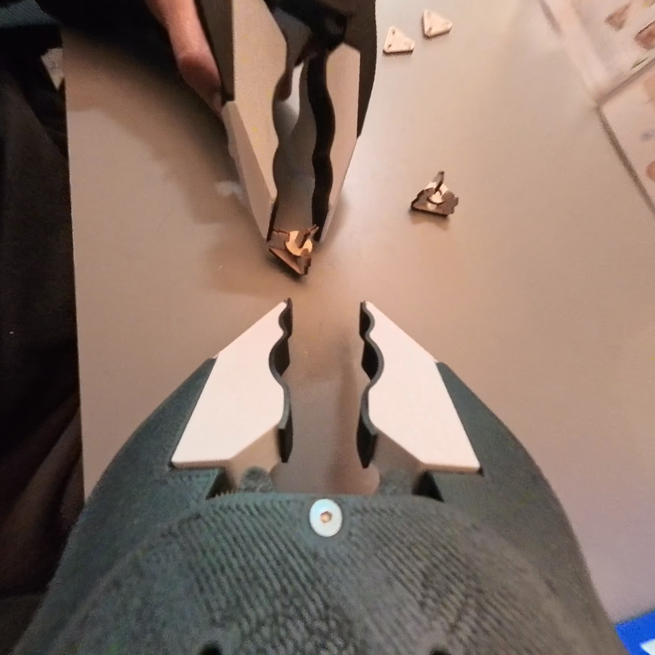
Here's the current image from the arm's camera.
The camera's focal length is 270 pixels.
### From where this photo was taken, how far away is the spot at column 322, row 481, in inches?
around 6.2 in

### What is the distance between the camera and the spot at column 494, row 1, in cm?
around 27.6 cm

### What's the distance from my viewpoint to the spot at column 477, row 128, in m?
around 0.235 m

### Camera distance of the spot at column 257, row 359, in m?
around 0.093 m

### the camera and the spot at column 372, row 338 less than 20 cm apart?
yes

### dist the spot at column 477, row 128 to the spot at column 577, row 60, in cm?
around 14.4 cm

